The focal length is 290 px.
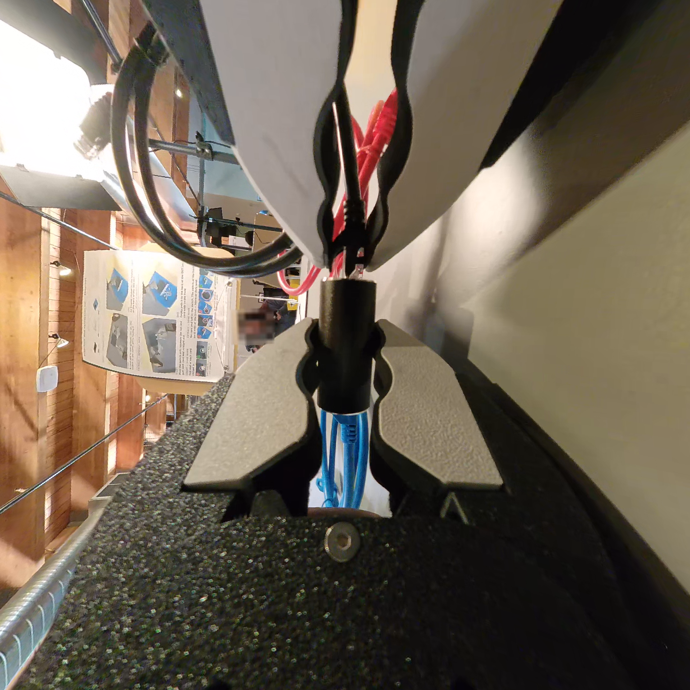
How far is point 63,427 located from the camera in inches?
148.41

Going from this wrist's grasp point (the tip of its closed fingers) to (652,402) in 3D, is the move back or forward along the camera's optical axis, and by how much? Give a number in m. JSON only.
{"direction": "back", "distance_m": 0.086}

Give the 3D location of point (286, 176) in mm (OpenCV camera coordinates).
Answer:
(-16, -47, 81)

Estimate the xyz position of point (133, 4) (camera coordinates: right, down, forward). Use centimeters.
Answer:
(-345.1, -556.3, 472.4)

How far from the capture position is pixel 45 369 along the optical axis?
2819 millimetres

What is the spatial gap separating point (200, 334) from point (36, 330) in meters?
3.41

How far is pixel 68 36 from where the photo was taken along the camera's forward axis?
53.7 cm

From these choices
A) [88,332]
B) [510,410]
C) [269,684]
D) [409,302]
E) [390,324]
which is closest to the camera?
[269,684]

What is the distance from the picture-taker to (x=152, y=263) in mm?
643

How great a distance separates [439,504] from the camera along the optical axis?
0.06 m

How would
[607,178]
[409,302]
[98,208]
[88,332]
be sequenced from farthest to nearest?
[88,332]
[98,208]
[409,302]
[607,178]

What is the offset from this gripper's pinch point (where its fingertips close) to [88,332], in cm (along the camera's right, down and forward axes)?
(-65.5, -2.2, 59.6)

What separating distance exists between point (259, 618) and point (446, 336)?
0.359ft

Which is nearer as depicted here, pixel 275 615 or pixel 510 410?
pixel 275 615

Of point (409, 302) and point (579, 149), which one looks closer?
point (579, 149)

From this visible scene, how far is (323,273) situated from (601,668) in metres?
0.42

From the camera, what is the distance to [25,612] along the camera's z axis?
227.0cm

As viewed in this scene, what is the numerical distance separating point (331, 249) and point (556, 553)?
10.3 centimetres

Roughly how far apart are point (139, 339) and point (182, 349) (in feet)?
0.34

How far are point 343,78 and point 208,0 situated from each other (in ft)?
0.09

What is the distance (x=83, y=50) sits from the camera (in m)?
0.57

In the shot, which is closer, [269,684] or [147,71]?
[269,684]

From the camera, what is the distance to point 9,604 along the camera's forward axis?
90.44 inches

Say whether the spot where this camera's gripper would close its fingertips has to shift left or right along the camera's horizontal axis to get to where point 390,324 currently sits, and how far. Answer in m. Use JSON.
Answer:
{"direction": "right", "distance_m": 0.020}

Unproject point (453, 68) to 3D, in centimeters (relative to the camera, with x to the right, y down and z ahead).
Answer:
(2.3, -5.8, 6.0)

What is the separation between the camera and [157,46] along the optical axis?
0.316 feet

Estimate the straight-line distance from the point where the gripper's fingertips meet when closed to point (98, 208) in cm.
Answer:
77.7
